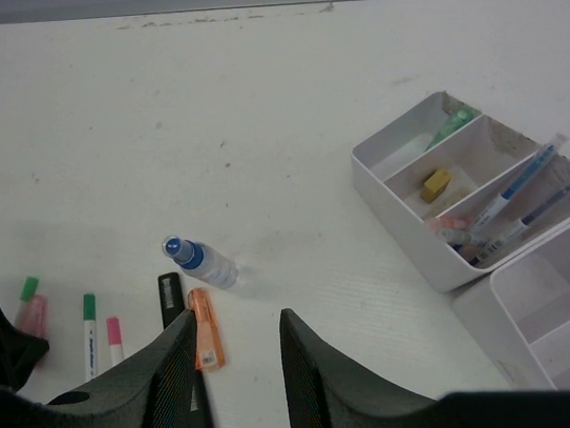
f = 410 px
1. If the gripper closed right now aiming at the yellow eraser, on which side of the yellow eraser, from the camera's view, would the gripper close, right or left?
left
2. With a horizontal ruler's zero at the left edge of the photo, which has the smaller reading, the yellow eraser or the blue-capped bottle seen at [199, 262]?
the blue-capped bottle
